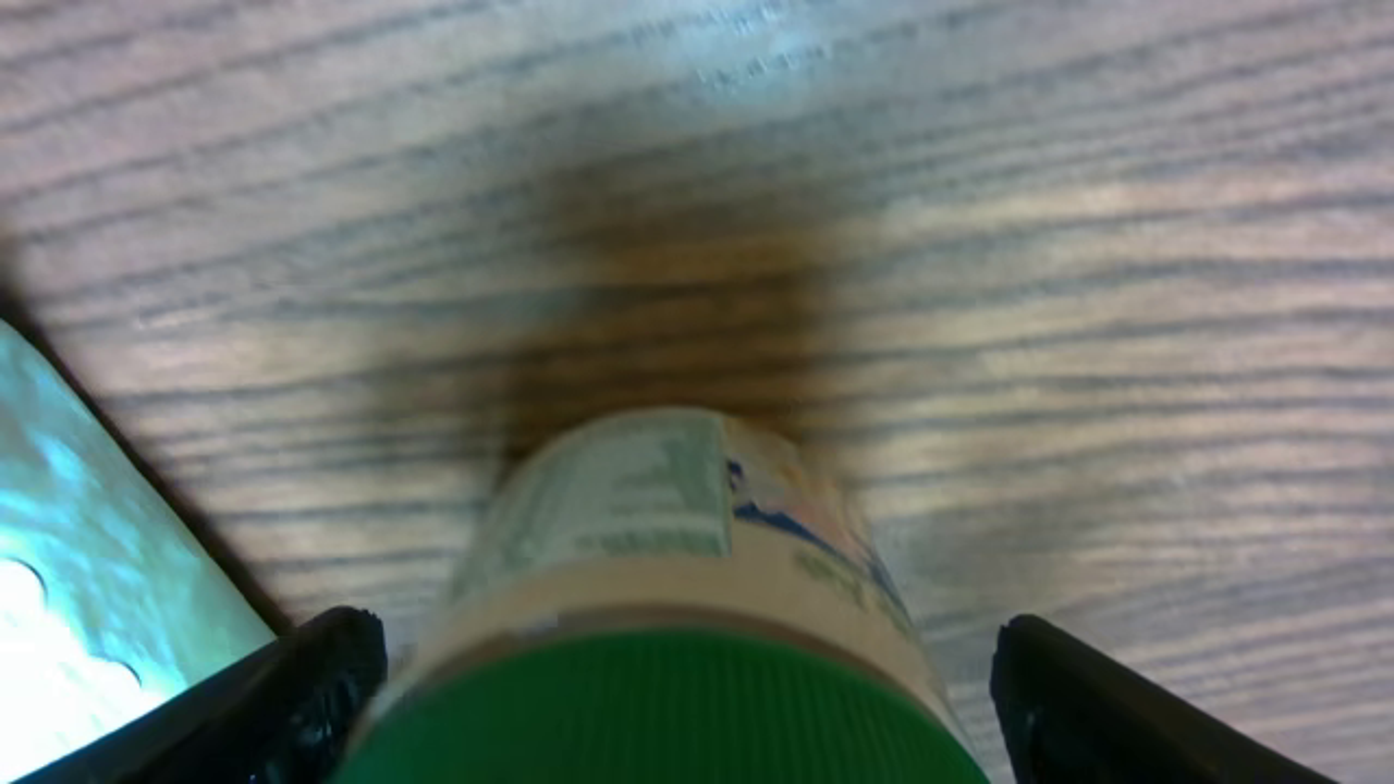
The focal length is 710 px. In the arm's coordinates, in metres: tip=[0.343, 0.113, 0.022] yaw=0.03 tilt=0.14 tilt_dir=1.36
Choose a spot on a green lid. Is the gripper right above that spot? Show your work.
Green lid: pixel (676, 706)
Where the gripper would land: (685, 543)
Gap right in the image ≈ -0.002 m
Gap up in the image ≈ 0.023 m, after correcting for the viewing angle (in raw pixels, the point is below the landing spot)
Image right, in the arm's axes = (cos(yaw), sin(yaw)) = (cos(0.03), sin(0.03)) = (1.000, 0.030)
Image up, in the arm's axes = (-sin(yaw), cos(yaw)) = (-0.030, 1.000)
Move = gap right * image right + gap up * image up = -0.002 * (1.000, 0.030) + 0.023 * (-0.030, 1.000) = (-0.003, 0.023) m
New position = tip + move = (0.343, 0.113) + (-0.003, 0.023) = (0.340, 0.136) m
Distance to move = sqrt((-0.003)^2 + 0.023^2) = 0.023 m
Lined up (within 0.02 m)? 0.023 >= 0.02, so no
